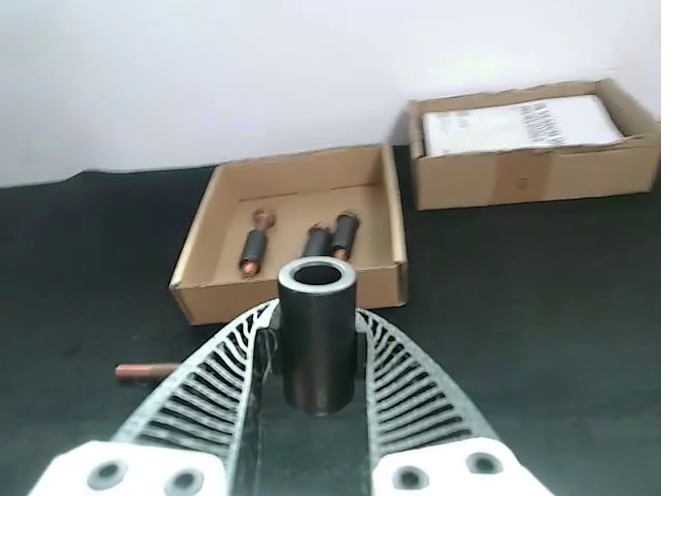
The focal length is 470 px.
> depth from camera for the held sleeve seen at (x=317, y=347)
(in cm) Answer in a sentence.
The camera sees the held sleeve seen at (x=317, y=347) at a depth of 11.5 centimeters.
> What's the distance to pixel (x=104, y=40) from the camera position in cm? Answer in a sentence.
Pixel (x=104, y=40) sits 43.3 centimeters from the camera.
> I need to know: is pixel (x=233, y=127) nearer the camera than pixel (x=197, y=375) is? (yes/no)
No
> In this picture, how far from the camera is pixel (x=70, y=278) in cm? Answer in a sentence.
The camera is separated from pixel (x=70, y=278) by 40.0 centimeters.
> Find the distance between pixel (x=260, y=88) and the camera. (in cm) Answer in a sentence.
The z-distance from the camera to pixel (x=260, y=88) is 45.4 centimeters.
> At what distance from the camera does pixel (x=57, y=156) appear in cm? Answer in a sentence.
In camera coordinates, pixel (x=57, y=156) has a depth of 51.2 centimeters.
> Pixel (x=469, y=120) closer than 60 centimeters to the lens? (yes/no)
Yes
